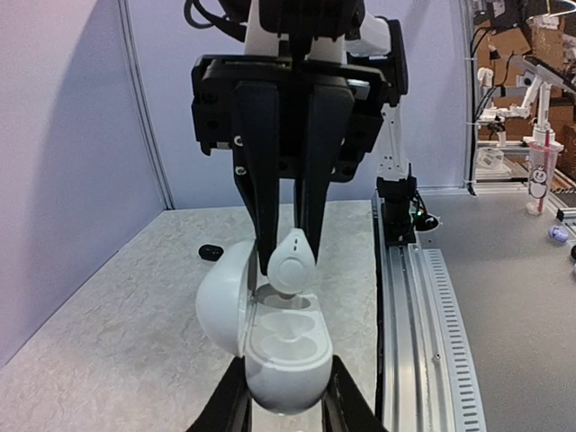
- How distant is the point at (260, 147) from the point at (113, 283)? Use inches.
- Between the point at (113, 283) and the point at (260, 147), the distance is 27.5 inches.
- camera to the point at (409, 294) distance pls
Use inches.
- In this image, the depth of the point at (409, 294) is roughly 19.3 inches.
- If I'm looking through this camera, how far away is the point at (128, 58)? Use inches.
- The distance from the camera to the point at (128, 58) is 33.6 inches.
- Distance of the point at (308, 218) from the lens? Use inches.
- Relative to the camera, the point at (308, 218) sits at a depth of 4.6 inches.
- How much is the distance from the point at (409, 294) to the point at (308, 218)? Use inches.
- Taking depth into account, the point at (409, 294) and the point at (308, 218) are 17.7 inches apart.
